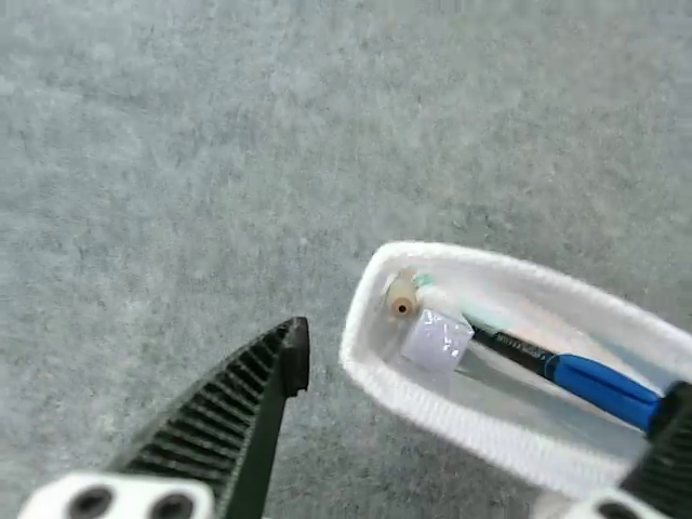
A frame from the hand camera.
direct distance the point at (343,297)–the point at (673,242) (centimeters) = 24.8
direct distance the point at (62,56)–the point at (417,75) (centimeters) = 22.3
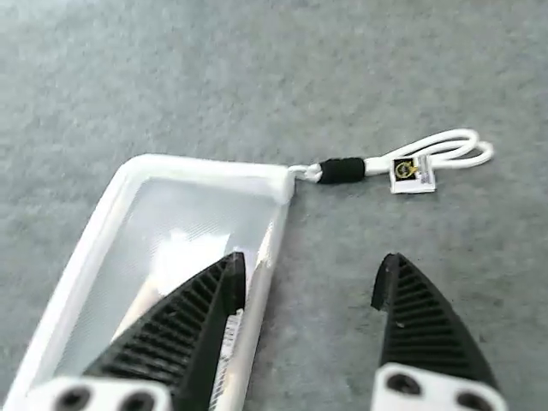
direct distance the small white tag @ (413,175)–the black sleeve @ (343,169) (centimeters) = 4.6
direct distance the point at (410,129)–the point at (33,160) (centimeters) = 27.8
